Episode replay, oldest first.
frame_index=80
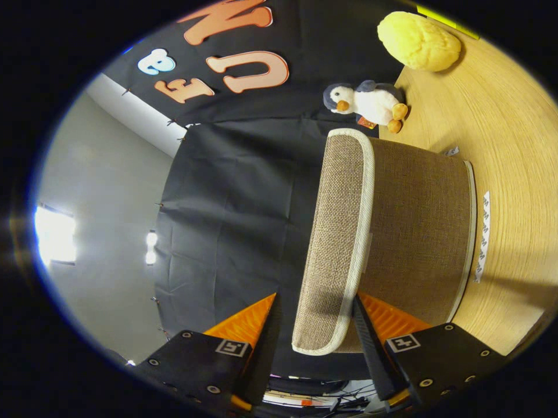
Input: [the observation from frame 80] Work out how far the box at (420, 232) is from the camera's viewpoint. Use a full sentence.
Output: The camera sees the box at (420, 232) at a depth of 14.2 centimetres.
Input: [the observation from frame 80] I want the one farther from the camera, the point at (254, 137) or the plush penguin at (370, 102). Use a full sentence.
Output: As for the point at (254, 137) and the plush penguin at (370, 102), the farther away is the point at (254, 137).
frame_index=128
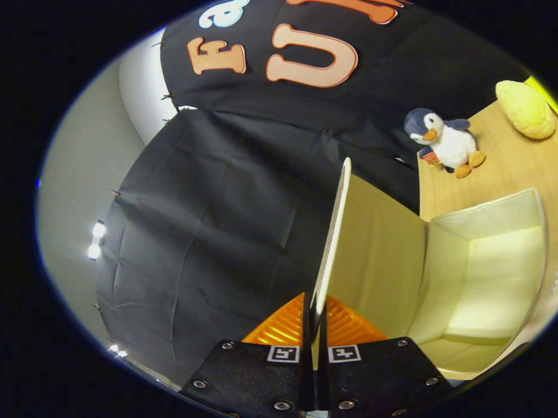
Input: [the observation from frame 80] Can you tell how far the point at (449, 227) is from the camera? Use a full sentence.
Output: The point at (449, 227) appears at a camera distance of 13.5 centimetres.
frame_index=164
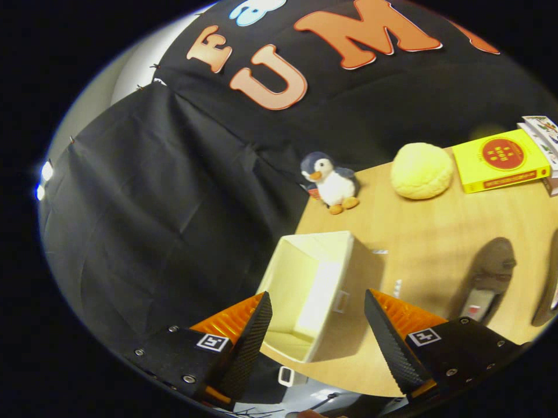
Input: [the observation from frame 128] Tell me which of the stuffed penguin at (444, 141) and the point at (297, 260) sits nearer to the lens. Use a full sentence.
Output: In the depth comparison of the stuffed penguin at (444, 141) and the point at (297, 260), the closer one is the stuffed penguin at (444, 141).
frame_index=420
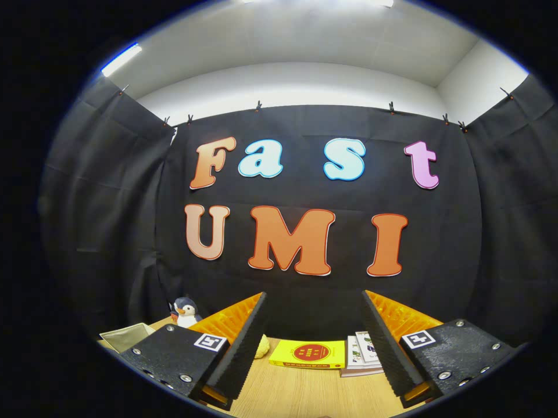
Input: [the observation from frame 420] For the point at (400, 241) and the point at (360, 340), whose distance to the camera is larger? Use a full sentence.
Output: For the point at (400, 241) versus the point at (360, 340), the deeper object is the point at (400, 241).
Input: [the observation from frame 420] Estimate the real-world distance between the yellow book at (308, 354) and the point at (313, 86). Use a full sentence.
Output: Measured in 3D, the distance from the yellow book at (308, 354) to the point at (313, 86) is 192.2 centimetres.
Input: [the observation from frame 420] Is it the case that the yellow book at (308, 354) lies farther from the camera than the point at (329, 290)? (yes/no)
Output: No.
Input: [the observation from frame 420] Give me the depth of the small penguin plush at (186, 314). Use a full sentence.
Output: The camera depth at the small penguin plush at (186, 314) is 61.4 centimetres.
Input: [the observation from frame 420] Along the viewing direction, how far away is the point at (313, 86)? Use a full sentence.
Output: The point at (313, 86) is at a depth of 124.8 centimetres.
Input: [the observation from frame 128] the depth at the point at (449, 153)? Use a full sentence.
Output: The depth of the point at (449, 153) is 30.9 centimetres.
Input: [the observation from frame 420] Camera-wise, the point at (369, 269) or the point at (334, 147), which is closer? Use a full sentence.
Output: Between the point at (369, 269) and the point at (334, 147), the lens is nearest to the point at (369, 269).
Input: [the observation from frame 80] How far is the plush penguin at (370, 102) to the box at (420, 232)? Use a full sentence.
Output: The Euclidean distance from the plush penguin at (370, 102) to the box at (420, 232) measures 40.4 centimetres.
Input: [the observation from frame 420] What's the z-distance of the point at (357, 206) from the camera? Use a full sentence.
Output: The point at (357, 206) lies at roughly 76.8 centimetres from the camera.
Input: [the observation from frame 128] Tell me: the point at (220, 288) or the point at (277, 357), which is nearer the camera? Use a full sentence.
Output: When the point at (220, 288) and the point at (277, 357) are compared by distance to the camera, the closer is the point at (277, 357).
